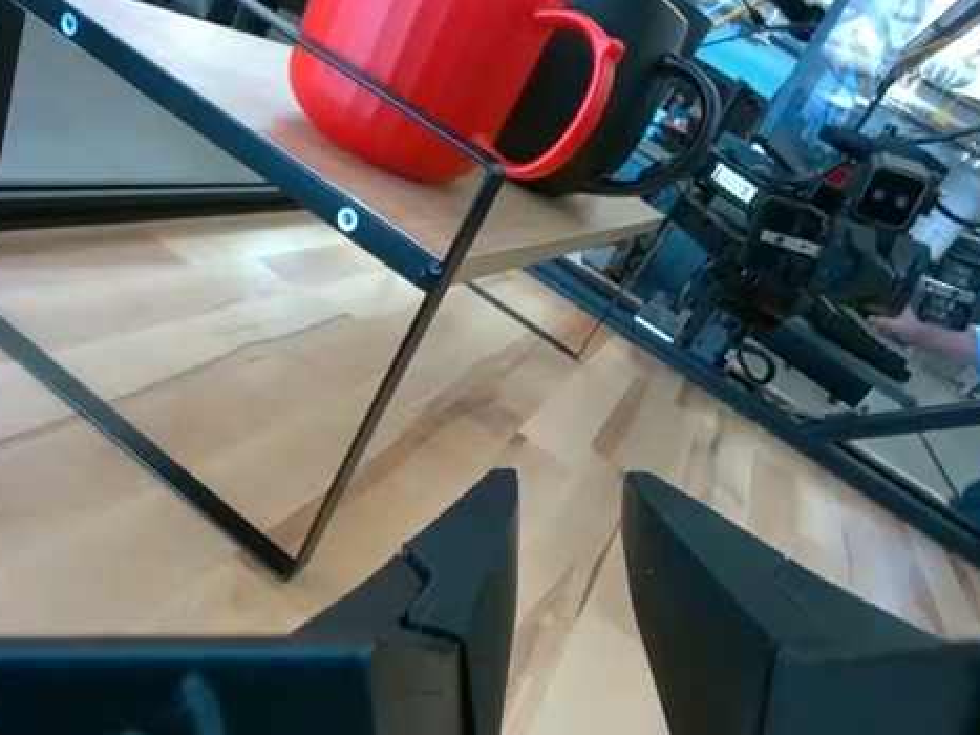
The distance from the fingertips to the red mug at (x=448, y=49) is 20.3 centimetres.
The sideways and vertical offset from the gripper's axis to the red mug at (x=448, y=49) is 3.4 centimetres to the left and 8.5 centimetres up.
